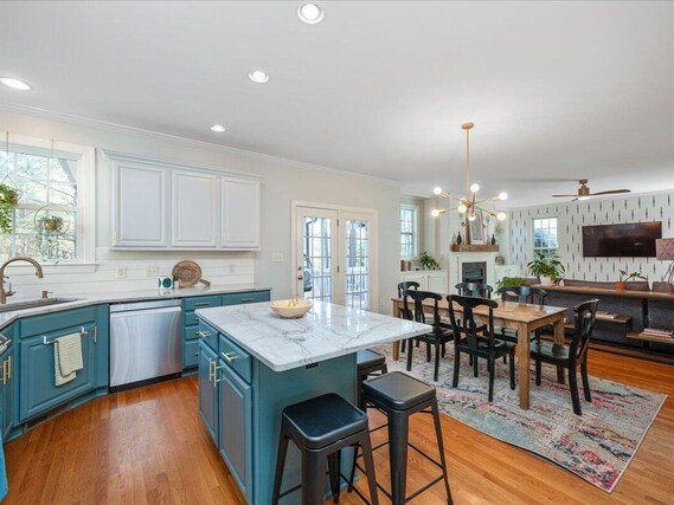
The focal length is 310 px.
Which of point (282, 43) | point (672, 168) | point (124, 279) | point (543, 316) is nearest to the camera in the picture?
point (282, 43)

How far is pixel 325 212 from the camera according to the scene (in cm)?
485

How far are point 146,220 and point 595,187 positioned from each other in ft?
25.4

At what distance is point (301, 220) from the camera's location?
461 cm

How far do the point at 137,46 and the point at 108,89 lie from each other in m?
0.78

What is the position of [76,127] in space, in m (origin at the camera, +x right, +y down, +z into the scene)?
(-2.60, -1.25, 3.13)

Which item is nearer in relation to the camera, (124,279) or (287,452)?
(287,452)

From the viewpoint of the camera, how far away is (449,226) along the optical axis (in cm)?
701

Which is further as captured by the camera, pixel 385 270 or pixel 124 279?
pixel 385 270

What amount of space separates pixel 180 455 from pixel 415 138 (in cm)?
367

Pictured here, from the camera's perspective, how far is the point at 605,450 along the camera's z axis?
2.14 meters

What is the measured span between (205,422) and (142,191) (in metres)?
2.35

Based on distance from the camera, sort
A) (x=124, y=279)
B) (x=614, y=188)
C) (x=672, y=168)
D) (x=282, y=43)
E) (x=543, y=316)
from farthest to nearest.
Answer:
(x=614, y=188)
(x=672, y=168)
(x=124, y=279)
(x=543, y=316)
(x=282, y=43)

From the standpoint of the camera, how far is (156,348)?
3074 mm

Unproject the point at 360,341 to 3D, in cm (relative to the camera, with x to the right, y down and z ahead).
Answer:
(12, 43, 154)

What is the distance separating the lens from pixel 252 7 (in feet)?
5.59

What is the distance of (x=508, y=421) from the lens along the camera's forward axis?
2.48 m

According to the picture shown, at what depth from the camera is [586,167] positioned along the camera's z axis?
483 centimetres

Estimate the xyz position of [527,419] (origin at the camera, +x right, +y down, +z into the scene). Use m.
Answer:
(1.51, 1.33, 2.51)

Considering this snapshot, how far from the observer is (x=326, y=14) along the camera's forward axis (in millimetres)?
1747

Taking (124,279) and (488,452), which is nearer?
(488,452)

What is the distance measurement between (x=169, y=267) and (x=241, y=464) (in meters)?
2.60

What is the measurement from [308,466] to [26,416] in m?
2.34
